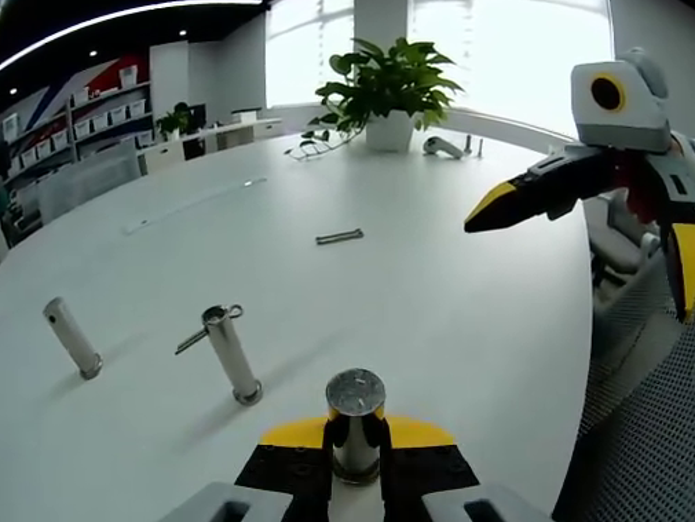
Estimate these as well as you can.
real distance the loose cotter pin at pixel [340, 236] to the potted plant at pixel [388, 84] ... 58.4 centimeters
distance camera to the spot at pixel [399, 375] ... 16.6 centimeters
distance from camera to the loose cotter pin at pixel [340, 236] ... 31.9 centimeters
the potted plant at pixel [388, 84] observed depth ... 67.4 centimeters
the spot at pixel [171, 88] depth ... 357.9 centimeters
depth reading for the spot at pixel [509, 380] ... 15.5 centimeters
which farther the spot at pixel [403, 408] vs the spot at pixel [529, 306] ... the spot at pixel [529, 306]
